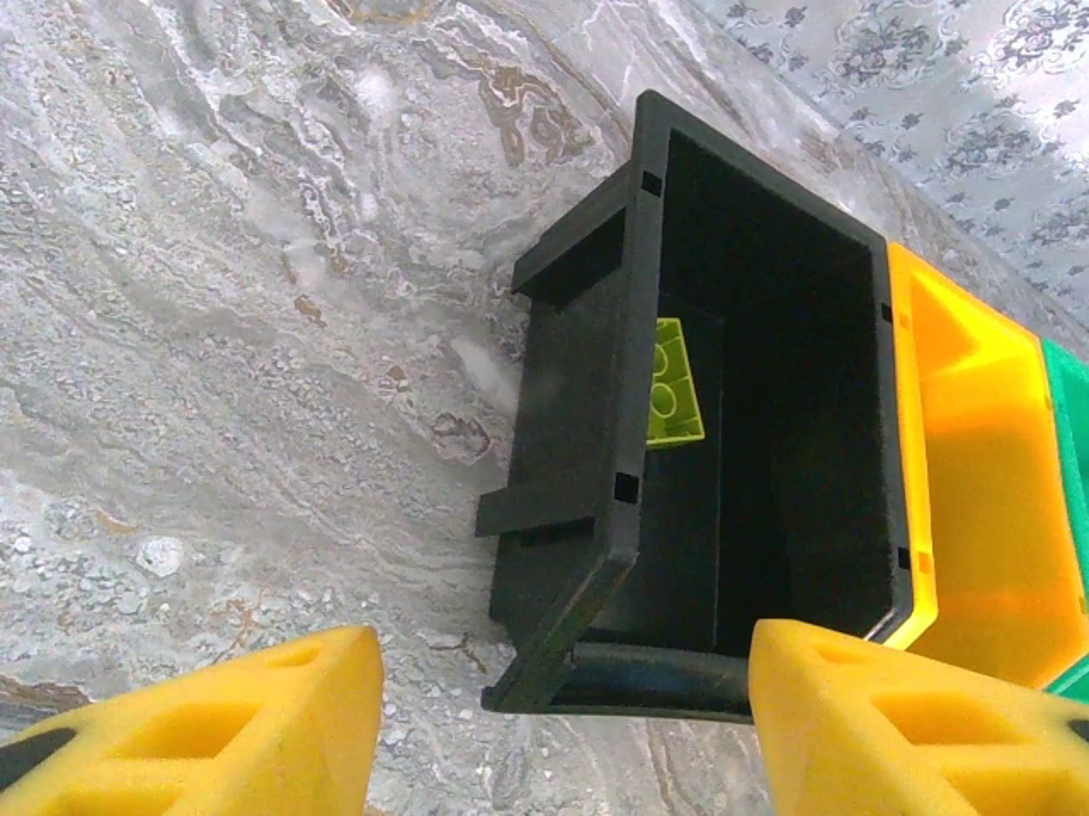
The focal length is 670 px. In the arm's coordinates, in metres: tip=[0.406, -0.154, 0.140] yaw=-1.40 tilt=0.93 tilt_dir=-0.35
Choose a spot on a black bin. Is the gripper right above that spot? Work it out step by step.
Black bin: pixel (792, 374)
Spot straight below the gripper: (323, 644)
Offset right in the picture ~ 0.156 m
Offset up in the picture ~ 0.101 m
Picture right, in the arm's axes = (cos(yaw), sin(yaw)) = (cos(-1.40), sin(-1.40)) = (0.170, -0.985)
Picture up, in the arm's axes = (-sin(yaw), cos(yaw)) = (0.985, 0.170)
Move = offset right * picture right + offset up * picture up = 0.156 * (0.170, -0.985) + 0.101 * (0.985, 0.170) = (0.126, -0.136) m
Goal = tip + move = (0.406, -0.154) + (0.126, -0.136) = (0.532, -0.290) m
Length of the move = sqrt(0.126**2 + (-0.136)**2) = 0.185 m
Lined up (within 0.02 m)? 0.185 >= 0.02, so no
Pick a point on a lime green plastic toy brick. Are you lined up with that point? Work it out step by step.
Lime green plastic toy brick: pixel (674, 424)
Spot straight below the gripper: (323, 644)
Offset right in the picture ~ 0.116 m
Offset up in the picture ~ 0.079 m
Picture right, in the arm's axes = (cos(yaw), sin(yaw)) = (cos(-1.40), sin(-1.40)) = (0.170, -0.985)
Picture up, in the arm's axes = (-sin(yaw), cos(yaw)) = (0.985, 0.170)
Move = offset right * picture right + offset up * picture up = 0.116 * (0.170, -0.985) + 0.079 * (0.985, 0.170) = (0.098, -0.101) m
Goal = tip + move = (0.406, -0.154) + (0.098, -0.101) = (0.504, -0.255) m
Length of the move = sqrt(0.098**2 + (-0.101)**2) = 0.141 m
Lined up (within 0.02 m)? 0.141 >= 0.02, so no
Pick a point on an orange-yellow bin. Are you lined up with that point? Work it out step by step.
Orange-yellow bin: pixel (977, 425)
Spot straight below the gripper: (323, 644)
Offset right in the picture ~ 0.281 m
Offset up in the picture ~ 0.099 m
Picture right, in the arm's axes = (cos(yaw), sin(yaw)) = (cos(-1.40), sin(-1.40)) = (0.170, -0.985)
Picture up, in the arm's axes = (-sin(yaw), cos(yaw)) = (0.985, 0.170)
Move = offset right * picture right + offset up * picture up = 0.281 * (0.170, -0.985) + 0.099 * (0.985, 0.170) = (0.145, -0.260) m
Goal = tip + move = (0.406, -0.154) + (0.145, -0.260) = (0.551, -0.414) m
Length of the move = sqrt(0.145**2 + (-0.260)**2) = 0.298 m
Lined up (within 0.02 m)? 0.298 >= 0.02, so no
